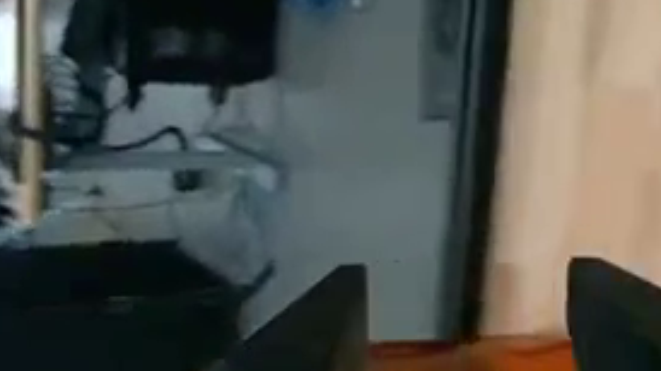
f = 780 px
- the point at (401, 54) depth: 197 centimetres
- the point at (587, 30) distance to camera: 37 centimetres
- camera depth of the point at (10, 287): 300 centimetres
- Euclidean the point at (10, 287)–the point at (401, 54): 185 centimetres
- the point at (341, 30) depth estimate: 223 centimetres
